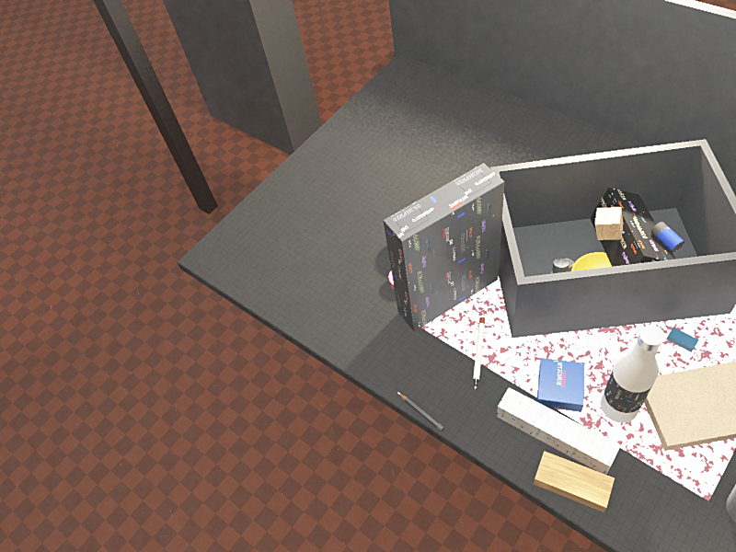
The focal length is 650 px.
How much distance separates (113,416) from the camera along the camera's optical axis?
2.05m

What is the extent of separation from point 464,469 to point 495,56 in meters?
1.09

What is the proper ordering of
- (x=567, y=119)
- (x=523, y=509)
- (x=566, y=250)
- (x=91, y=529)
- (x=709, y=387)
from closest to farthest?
1. (x=709, y=387)
2. (x=566, y=250)
3. (x=567, y=119)
4. (x=523, y=509)
5. (x=91, y=529)

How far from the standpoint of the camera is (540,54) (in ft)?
4.58

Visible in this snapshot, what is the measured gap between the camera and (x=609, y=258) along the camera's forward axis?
3.828 feet

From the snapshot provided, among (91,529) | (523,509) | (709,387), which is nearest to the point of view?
(709,387)

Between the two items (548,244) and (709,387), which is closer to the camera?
(709,387)

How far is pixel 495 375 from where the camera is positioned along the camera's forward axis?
112.5 cm

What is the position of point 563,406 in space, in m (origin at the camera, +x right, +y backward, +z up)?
(0.320, -1.063, -0.213)

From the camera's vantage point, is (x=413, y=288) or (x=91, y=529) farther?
(x=91, y=529)

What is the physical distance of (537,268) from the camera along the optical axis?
48.75 inches

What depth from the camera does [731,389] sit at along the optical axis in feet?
3.40

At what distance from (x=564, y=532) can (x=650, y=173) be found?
3.246 feet

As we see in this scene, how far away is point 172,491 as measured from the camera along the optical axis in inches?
74.27

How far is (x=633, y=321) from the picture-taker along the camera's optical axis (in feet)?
3.74

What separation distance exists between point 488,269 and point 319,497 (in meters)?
0.97

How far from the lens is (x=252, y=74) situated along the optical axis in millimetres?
2373

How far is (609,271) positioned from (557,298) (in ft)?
0.31

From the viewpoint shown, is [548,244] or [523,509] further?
[523,509]

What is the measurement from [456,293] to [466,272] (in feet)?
0.17

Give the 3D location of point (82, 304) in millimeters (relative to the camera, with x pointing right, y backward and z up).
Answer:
(-1022, -2326, -104)

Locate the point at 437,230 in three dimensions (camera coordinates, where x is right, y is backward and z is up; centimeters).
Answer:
(10.8, -100.8, 7.1)

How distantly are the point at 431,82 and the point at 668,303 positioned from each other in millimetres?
802
